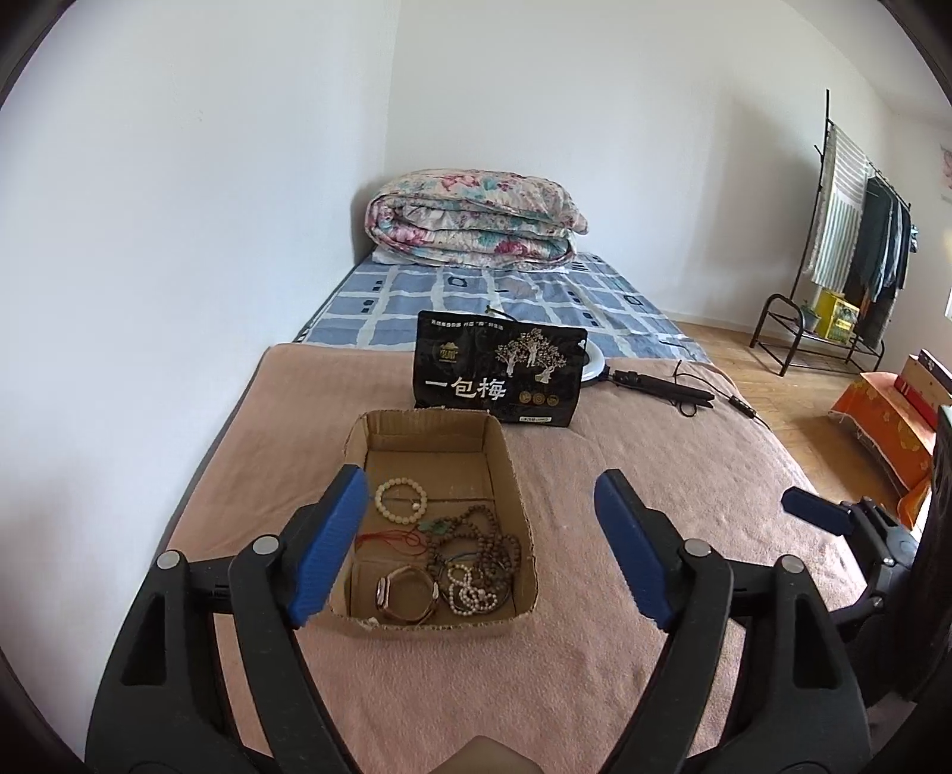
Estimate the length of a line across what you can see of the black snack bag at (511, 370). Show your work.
Real size ≈ 23.4 cm
Opposite edges: (414, 357), (580, 380)
Apparent size = √((580 − 414)² + (380 − 357)²) = 168 px
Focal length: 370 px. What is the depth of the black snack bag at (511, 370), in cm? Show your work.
Depth = focal length × real size ÷ apparent size = 370 × 23.4 ÷ 168 = 51.5 cm
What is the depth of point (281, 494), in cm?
37.4
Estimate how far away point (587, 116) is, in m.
1.303
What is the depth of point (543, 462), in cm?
47.2
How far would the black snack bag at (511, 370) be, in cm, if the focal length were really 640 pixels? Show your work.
Depth = focal length × real size ÷ apparent size = 640 × 23.4 ÷ 168 = 89.1 cm
